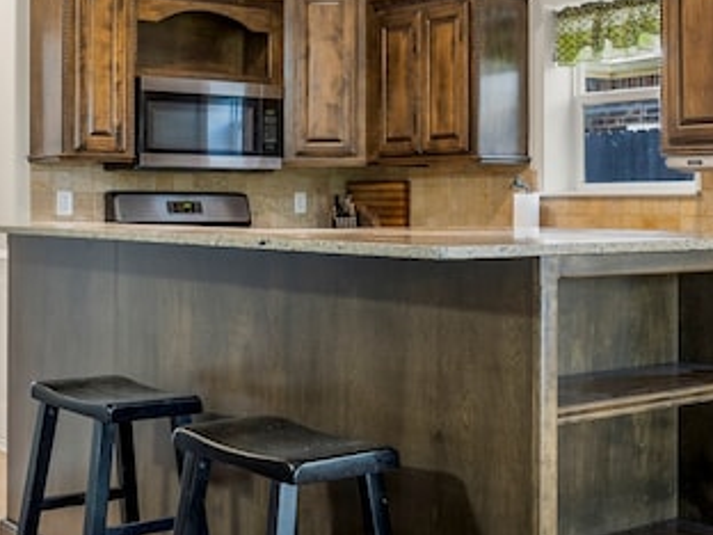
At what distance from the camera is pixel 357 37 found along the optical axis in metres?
5.96

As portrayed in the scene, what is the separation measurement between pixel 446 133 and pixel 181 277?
277 centimetres

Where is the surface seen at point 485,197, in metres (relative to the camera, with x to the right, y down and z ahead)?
(0.64, -0.34, 5.96)

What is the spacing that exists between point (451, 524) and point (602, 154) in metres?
3.48

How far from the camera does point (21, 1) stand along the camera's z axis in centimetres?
568

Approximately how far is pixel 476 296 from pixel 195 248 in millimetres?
1038

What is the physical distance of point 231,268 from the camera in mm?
2920

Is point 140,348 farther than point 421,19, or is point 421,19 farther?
point 421,19

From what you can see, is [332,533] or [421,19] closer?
[332,533]

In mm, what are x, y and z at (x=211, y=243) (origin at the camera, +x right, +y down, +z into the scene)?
(-291, -50, 2475)

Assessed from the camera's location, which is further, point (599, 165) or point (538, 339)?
point (599, 165)

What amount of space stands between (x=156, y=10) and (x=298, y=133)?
901 mm

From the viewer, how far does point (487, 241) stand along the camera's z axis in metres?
2.30

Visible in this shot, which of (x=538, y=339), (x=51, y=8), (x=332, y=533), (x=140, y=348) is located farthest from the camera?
(x=51, y=8)

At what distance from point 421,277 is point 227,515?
0.95 meters

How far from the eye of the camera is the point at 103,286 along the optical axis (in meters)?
3.46

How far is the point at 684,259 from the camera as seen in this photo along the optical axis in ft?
7.69

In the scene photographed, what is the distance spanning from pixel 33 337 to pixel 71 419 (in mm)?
353

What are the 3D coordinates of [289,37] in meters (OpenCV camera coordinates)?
(-0.33, -1.14, 6.00)

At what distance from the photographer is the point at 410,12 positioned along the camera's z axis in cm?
582

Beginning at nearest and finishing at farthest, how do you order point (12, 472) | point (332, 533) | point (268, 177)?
1. point (332, 533)
2. point (12, 472)
3. point (268, 177)

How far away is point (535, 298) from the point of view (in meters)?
2.10

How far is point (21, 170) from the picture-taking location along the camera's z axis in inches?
226
